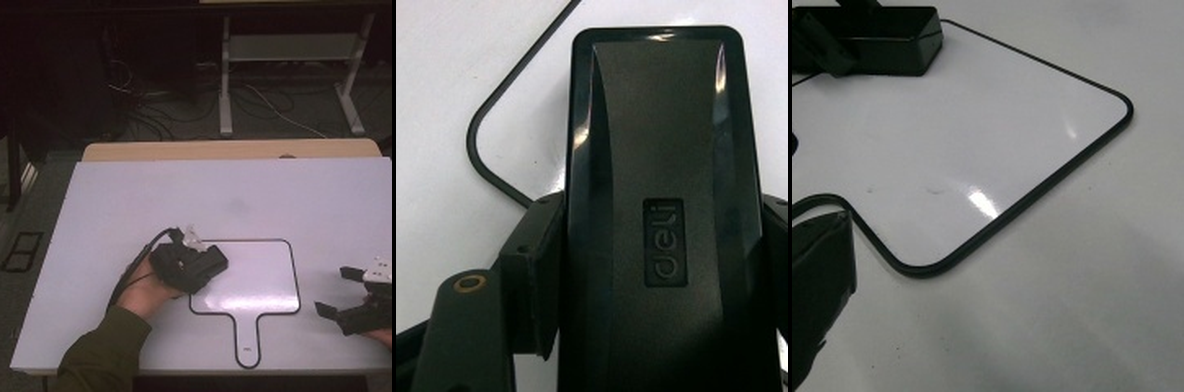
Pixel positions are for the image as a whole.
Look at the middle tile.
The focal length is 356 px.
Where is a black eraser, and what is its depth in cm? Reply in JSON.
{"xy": [661, 213], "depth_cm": 8.1}
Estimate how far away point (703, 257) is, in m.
0.078
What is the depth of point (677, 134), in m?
0.087
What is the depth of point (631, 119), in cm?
8.8
